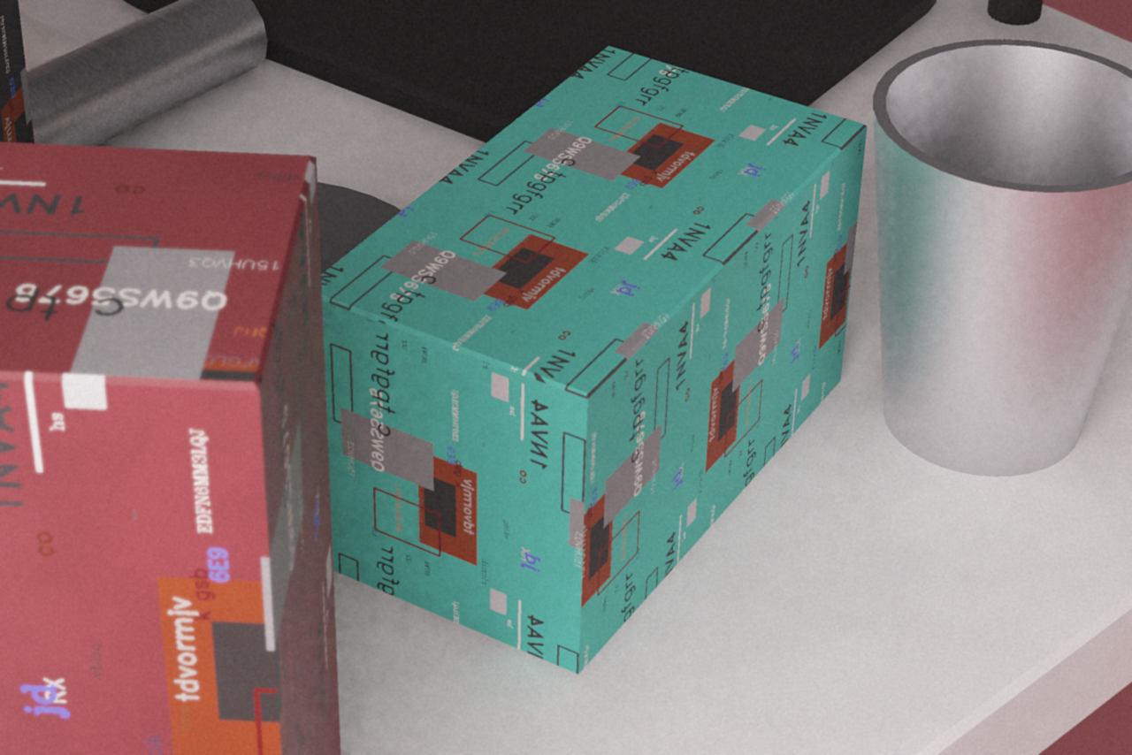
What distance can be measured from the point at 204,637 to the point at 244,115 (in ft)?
1.240

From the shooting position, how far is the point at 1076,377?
585mm

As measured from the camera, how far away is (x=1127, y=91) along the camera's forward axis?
1.921 feet

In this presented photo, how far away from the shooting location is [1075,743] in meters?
1.392

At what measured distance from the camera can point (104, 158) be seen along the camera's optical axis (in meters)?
0.391

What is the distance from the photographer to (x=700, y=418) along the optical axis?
55.4 centimetres

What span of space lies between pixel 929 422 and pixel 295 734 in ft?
0.780

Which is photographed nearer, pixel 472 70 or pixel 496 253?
pixel 496 253

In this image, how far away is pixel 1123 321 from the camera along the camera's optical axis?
65.4 cm

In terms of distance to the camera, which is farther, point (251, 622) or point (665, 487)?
point (665, 487)

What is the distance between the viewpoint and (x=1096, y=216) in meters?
0.549

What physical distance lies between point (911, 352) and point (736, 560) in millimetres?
64

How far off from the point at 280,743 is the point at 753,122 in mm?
247

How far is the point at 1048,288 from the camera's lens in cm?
56.1

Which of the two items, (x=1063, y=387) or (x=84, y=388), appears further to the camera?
(x=1063, y=387)

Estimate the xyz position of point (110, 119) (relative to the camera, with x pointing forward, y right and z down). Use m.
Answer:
(0.702, -0.125, -0.071)

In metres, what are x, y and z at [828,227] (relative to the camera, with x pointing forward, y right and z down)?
(0.586, 0.060, -0.034)
